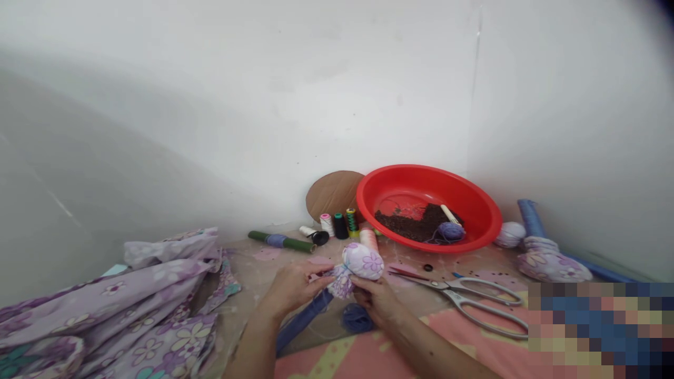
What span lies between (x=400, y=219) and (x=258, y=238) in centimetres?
51.4

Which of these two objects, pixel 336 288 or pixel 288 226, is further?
pixel 288 226

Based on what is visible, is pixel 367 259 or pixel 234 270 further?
pixel 234 270

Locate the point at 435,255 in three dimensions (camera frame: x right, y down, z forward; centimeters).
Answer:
(28.2, 24.4, 44.9)

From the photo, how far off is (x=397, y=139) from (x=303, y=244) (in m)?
0.591

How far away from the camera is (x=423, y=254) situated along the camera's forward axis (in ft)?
1.491

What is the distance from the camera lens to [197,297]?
0.399 metres

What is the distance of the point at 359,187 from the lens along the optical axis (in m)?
0.525

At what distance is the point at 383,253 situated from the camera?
476 mm

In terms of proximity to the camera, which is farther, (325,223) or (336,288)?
(325,223)

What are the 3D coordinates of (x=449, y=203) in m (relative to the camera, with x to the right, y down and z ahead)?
(0.407, 0.073, 0.568)

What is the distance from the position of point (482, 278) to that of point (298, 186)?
59.0 cm

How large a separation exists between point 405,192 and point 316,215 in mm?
341

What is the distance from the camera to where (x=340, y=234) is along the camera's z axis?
1.869 ft

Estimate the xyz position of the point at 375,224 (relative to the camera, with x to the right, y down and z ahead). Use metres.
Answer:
(0.116, 0.126, 0.431)

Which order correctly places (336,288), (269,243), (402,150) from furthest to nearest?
1. (402,150)
2. (269,243)
3. (336,288)

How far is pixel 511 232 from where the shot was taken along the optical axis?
0.416 metres

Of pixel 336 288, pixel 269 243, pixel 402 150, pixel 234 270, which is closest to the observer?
pixel 336 288

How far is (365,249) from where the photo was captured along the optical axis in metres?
0.305

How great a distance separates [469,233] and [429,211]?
14.6cm

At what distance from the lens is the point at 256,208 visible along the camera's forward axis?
0.610 m

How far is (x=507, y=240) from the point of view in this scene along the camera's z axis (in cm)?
42.1

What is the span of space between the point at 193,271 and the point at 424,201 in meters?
0.729
